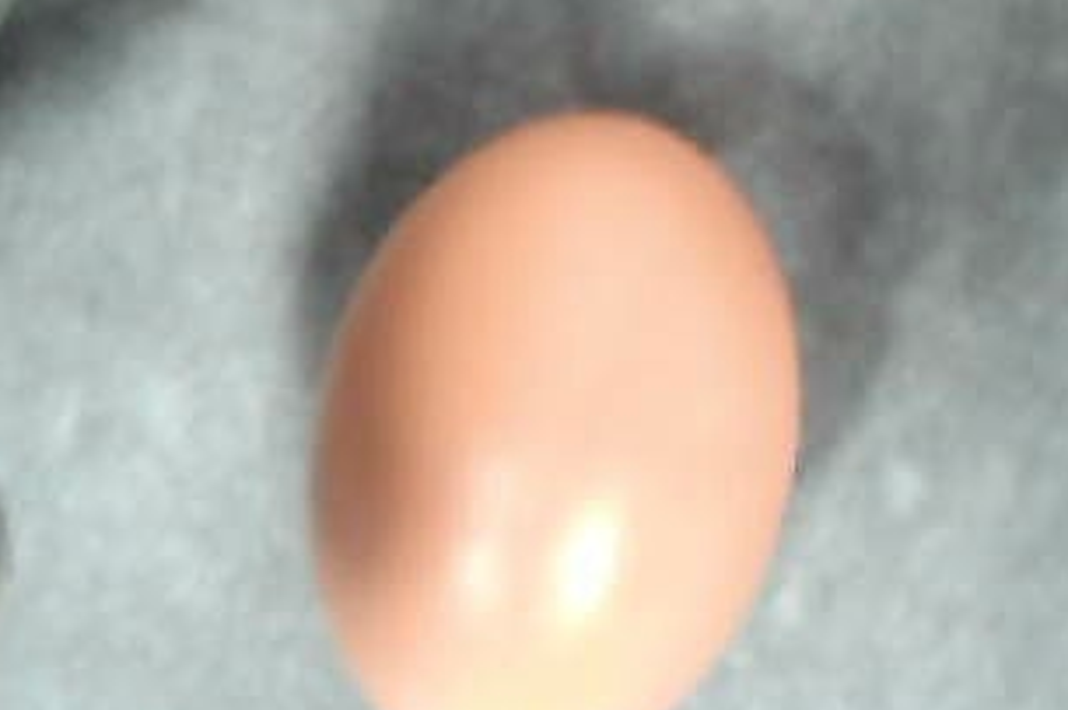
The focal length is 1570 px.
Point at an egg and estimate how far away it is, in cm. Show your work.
Position in the image: (565, 368)
Endpoints: (319, 421), (792, 468)
Span in pixels = √((792 - 319)² + (468 - 421)²) = 475 px
Physical span ≈ 4.2 cm
Depth = focal length · physical span / span in pixels = 1570 · 4.2 / 475 = 13.9 cm
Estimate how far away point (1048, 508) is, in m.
0.16
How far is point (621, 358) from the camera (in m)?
0.13
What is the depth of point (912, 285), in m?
0.16
